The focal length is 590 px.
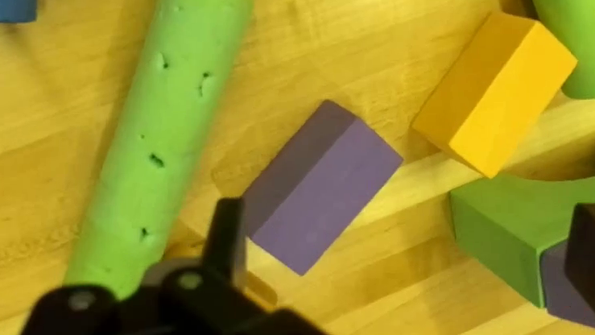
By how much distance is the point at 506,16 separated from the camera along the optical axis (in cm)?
29.7

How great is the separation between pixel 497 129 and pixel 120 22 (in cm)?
18.4

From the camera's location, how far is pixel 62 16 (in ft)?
0.811

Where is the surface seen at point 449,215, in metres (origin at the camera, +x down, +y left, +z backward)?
(0.028, -0.090, -0.350)

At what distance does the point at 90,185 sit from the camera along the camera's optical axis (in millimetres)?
274

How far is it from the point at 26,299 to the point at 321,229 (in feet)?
0.469

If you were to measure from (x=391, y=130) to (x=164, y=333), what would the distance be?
22.6 centimetres

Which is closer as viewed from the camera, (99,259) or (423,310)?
(99,259)

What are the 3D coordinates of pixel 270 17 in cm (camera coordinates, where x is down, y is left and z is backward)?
(-7.1, 1.3, -27.6)

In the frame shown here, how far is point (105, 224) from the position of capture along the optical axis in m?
0.247

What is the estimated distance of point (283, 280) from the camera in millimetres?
326

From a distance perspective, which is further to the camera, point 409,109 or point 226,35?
point 409,109

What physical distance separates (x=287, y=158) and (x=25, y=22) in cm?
12.8

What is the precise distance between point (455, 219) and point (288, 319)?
0.883 feet

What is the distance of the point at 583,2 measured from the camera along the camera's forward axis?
28.5cm

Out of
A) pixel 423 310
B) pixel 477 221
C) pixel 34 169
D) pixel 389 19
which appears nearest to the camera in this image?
pixel 34 169

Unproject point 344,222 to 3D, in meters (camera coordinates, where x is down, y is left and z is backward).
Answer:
(0.026, -0.022, -0.278)

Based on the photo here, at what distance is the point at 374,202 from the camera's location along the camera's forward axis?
1.078 feet

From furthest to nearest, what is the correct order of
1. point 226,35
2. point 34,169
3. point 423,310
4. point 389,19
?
point 423,310, point 389,19, point 34,169, point 226,35

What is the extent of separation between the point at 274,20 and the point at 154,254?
0.394ft

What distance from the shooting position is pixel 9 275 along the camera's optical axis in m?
0.275

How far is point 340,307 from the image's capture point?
34.5 centimetres

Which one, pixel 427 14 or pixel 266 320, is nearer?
pixel 266 320
